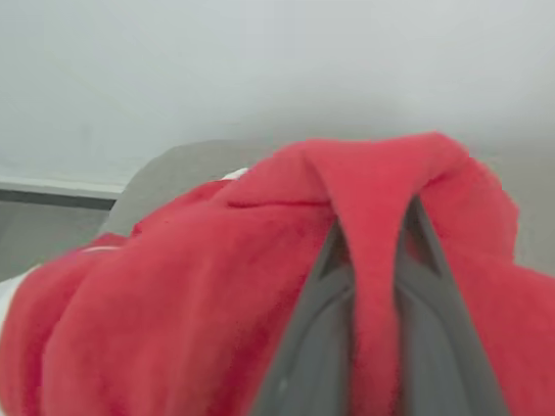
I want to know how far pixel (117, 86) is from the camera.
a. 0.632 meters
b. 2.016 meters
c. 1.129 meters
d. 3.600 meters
a.
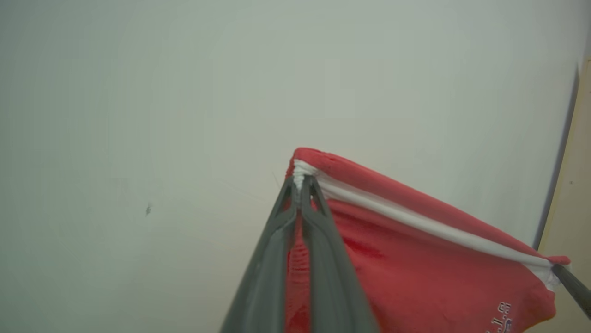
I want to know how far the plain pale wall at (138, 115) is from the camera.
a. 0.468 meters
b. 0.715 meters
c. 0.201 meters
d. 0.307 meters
d.
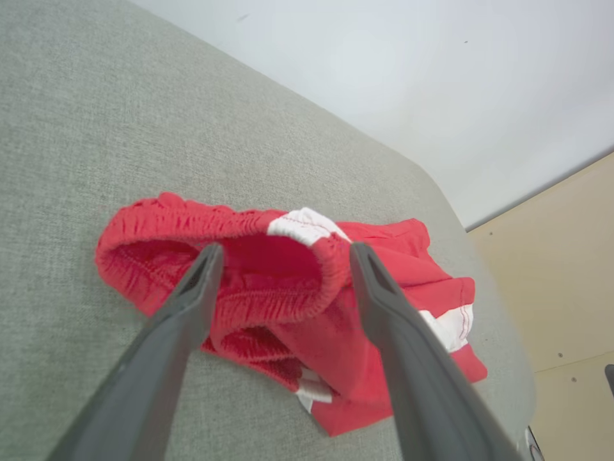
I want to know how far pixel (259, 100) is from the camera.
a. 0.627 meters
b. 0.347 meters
b.
